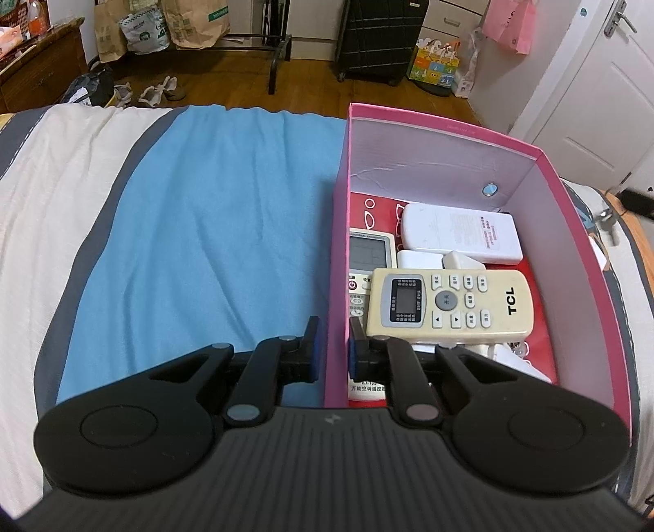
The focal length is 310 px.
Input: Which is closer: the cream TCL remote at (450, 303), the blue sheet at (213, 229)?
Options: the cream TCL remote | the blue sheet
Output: the cream TCL remote
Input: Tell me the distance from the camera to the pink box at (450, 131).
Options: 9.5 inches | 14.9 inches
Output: 9.5 inches
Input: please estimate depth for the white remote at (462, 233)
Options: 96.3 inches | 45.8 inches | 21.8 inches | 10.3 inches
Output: 10.3 inches
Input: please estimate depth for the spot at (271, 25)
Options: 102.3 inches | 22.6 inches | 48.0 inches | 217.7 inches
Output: 48.0 inches
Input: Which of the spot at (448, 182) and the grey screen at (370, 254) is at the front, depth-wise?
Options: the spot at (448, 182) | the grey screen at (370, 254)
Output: the grey screen at (370, 254)
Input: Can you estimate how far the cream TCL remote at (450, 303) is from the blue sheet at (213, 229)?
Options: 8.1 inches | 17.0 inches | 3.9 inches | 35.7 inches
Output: 8.1 inches
